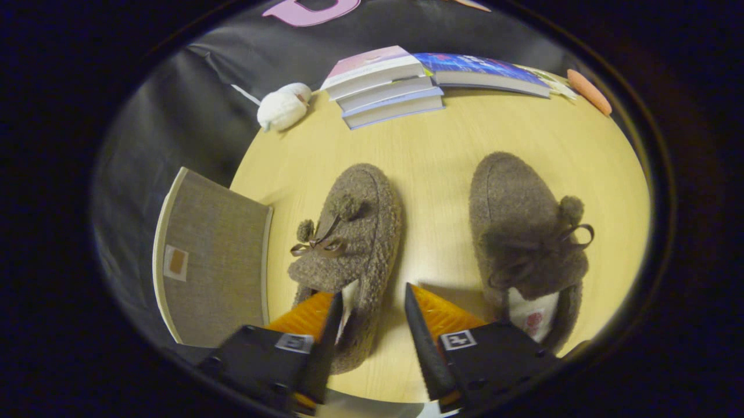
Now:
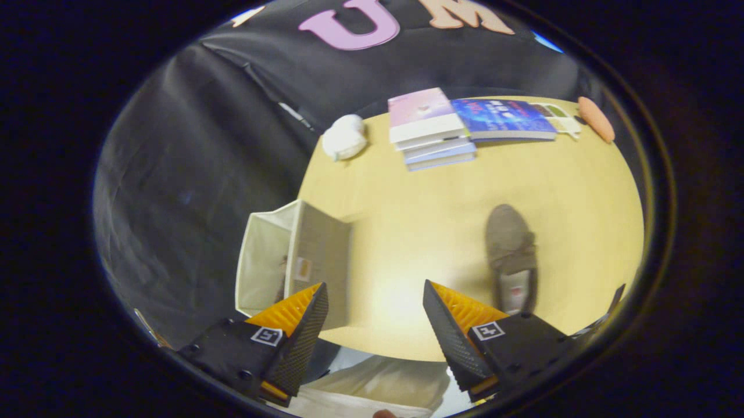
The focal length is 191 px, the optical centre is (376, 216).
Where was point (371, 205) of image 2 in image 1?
[297, 179]
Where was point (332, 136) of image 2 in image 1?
[266, 105]
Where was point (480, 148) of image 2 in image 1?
[451, 97]
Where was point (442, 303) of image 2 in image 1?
on the gripper
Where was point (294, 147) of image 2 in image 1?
[243, 131]
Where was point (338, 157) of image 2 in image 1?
[270, 126]
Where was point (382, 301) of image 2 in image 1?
hidden
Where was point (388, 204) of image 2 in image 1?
[317, 175]
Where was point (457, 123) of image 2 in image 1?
[412, 61]
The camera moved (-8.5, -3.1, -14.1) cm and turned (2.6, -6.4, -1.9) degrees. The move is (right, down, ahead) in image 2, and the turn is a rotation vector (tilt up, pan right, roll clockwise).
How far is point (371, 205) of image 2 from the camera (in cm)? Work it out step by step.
Match in image 1: (297, 179)
Lens distortion: too large to triangulate
Estimated depth ≈ 45.6 cm
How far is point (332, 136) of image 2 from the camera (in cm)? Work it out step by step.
Match in image 1: (266, 105)
Lens distortion: too large to triangulate
Estimated depth ≈ 50.3 cm
